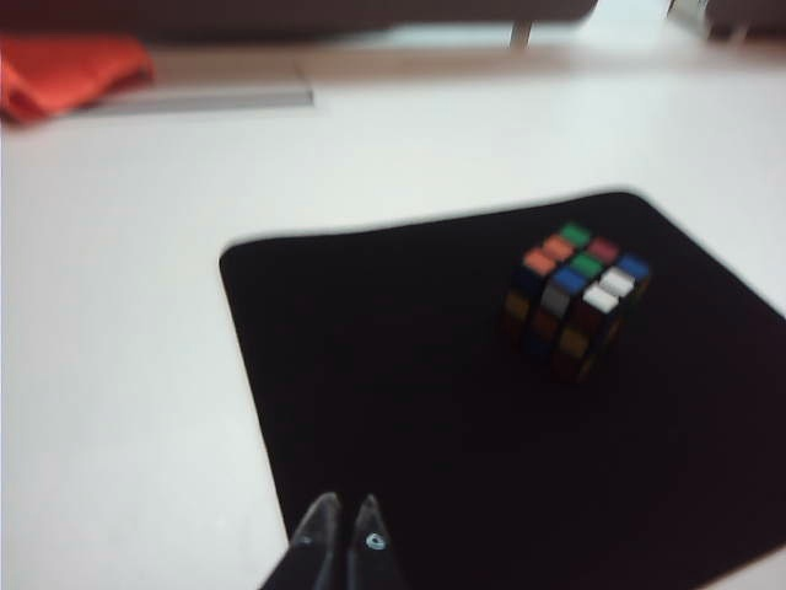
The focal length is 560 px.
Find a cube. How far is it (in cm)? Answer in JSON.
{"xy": [577, 288], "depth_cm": 29.8}
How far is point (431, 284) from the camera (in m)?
0.373
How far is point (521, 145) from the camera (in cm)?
53.9
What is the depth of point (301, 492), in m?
0.258
